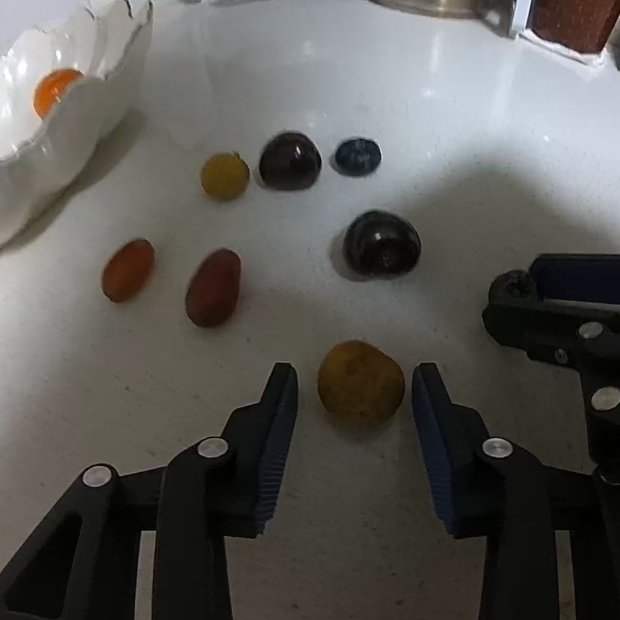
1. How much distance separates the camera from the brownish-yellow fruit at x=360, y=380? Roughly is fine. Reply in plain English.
Looking through the camera, the brownish-yellow fruit at x=360, y=380 is about 11 cm away.
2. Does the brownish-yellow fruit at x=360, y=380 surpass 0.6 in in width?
Yes
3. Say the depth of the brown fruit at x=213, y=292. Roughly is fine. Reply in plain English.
The range from the camera to the brown fruit at x=213, y=292 is 14 cm.
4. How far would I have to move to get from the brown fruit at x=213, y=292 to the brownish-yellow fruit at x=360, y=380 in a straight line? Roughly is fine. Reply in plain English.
A straight line from the brown fruit at x=213, y=292 to the brownish-yellow fruit at x=360, y=380 would be 6 cm long.
